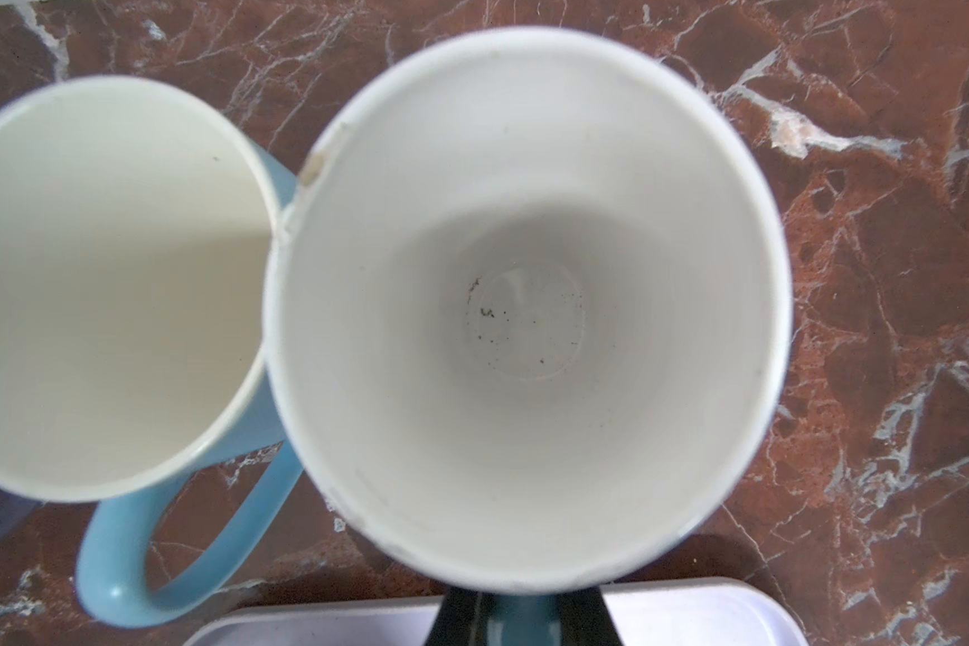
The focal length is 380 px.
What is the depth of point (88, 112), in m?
0.082
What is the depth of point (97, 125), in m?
0.084
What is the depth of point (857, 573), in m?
0.168
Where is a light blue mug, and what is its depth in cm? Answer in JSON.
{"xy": [137, 196], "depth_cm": 9.8}
